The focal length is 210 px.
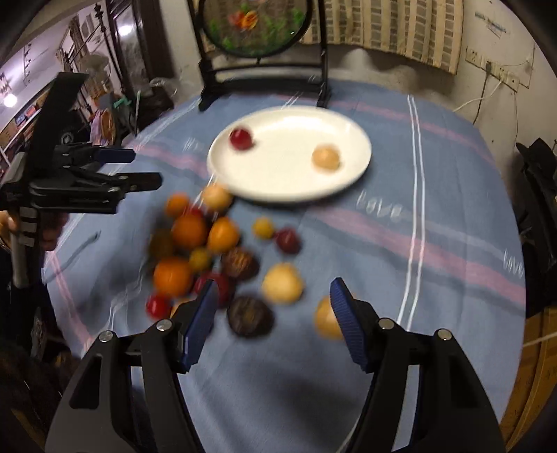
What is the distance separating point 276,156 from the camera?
0.33m

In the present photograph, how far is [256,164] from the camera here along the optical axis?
1.071 feet

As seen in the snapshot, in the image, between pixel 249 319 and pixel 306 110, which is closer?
pixel 249 319

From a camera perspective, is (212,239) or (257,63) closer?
(212,239)

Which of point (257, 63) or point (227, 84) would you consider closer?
point (257, 63)

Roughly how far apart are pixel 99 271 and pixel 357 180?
418 mm

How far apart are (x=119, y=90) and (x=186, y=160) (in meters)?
2.00

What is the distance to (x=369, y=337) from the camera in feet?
0.22

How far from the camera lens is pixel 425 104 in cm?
40.4

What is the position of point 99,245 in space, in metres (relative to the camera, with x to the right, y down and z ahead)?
(-0.307, 0.031, 0.277)

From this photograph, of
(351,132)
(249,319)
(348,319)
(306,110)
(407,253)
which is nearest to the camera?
(348,319)

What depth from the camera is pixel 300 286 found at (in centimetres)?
18.9

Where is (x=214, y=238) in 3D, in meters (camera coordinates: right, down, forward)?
(-0.068, 0.013, 0.231)

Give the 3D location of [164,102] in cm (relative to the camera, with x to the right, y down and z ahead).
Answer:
(-82.9, -93.1, 123.5)

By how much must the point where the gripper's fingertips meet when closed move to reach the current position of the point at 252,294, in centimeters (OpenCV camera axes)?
(-2.3, 2.7, 6.6)

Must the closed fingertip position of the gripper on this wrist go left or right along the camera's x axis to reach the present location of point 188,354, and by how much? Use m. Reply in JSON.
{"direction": "left", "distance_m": 0.032}

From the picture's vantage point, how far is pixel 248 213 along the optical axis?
0.28 m

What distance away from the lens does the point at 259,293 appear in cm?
21.3

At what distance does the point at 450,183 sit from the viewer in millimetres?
251

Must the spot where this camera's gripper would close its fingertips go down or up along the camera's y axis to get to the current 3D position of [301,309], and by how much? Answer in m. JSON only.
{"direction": "down", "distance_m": 0.043}

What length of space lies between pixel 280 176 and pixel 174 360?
0.28 metres

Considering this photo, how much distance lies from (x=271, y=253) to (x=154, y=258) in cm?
14.4

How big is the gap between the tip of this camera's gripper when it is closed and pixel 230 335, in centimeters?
10.2

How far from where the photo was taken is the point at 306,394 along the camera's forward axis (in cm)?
14.8

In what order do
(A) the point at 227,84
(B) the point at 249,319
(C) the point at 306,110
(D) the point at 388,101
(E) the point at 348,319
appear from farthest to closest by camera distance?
(A) the point at 227,84
(D) the point at 388,101
(C) the point at 306,110
(B) the point at 249,319
(E) the point at 348,319

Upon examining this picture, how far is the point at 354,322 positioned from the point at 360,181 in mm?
248

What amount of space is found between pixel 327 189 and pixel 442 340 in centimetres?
20.4
